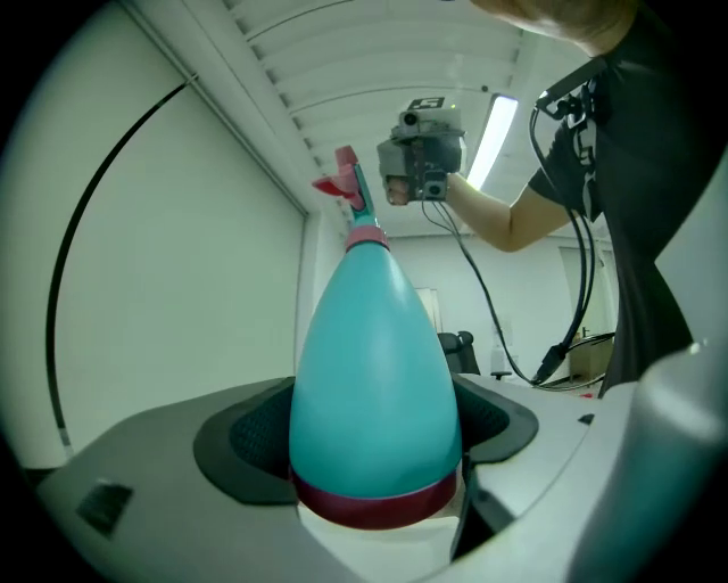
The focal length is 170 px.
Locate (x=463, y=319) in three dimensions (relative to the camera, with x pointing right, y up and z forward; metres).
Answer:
(1.335, -0.386, 2.211)

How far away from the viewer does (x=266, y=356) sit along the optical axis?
1302mm

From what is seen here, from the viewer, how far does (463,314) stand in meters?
2.226

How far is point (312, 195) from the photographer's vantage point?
5.528 ft

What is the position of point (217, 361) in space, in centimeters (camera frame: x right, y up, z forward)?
(-96.6, -44.9, 85.4)

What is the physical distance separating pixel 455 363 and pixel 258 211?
2112mm

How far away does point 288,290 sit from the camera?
1.666m

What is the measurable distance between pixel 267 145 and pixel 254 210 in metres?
0.565

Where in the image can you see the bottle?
[377,377]

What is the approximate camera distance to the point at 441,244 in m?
2.573

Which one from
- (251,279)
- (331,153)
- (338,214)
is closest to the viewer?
(251,279)

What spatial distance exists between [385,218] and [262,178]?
6.014 feet

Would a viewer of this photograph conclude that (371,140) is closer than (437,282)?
Yes

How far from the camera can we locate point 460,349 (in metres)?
1.337

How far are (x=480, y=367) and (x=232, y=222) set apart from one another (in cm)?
310.3

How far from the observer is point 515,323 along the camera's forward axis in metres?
2.042

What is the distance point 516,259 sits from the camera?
2258 mm

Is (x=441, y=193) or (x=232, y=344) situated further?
(x=232, y=344)
